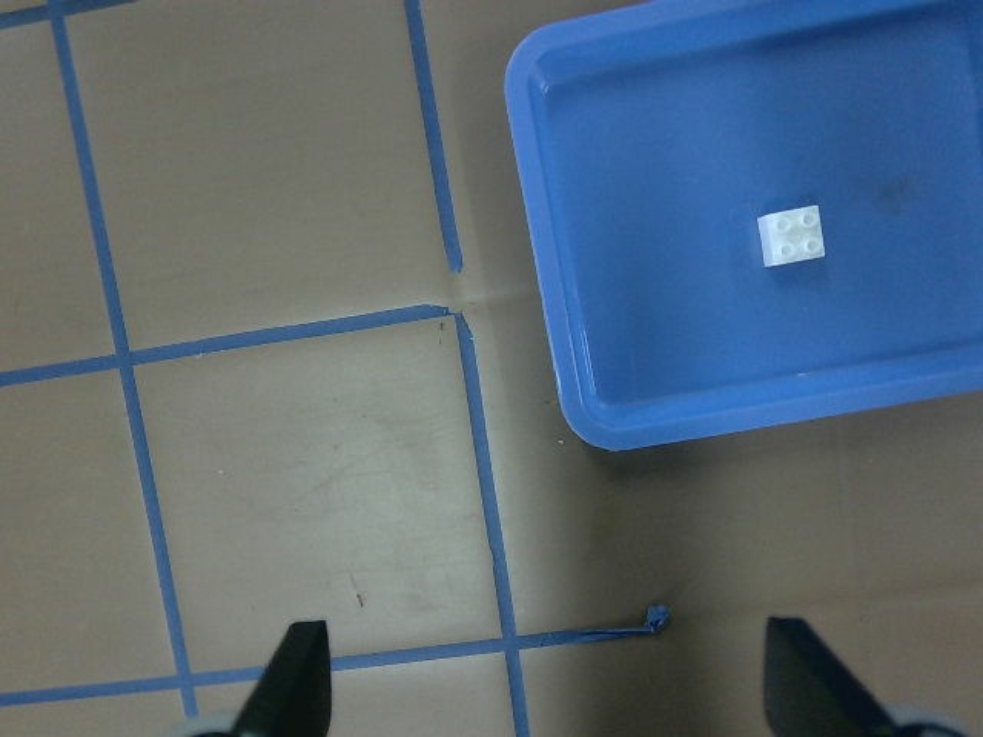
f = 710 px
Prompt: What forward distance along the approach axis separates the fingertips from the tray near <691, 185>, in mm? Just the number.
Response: 321

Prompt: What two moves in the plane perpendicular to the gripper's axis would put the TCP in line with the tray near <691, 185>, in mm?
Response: right: 116, up: 146

